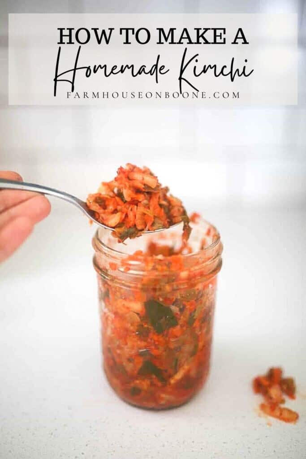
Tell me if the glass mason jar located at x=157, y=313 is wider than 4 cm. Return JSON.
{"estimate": true}
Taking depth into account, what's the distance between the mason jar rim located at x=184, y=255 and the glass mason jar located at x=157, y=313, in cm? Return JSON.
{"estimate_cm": 4.2}
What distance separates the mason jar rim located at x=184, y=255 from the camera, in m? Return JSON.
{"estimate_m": 0.469}
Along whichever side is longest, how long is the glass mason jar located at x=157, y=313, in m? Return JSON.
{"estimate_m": 0.118}
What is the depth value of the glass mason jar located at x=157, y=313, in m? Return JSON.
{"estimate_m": 0.467}
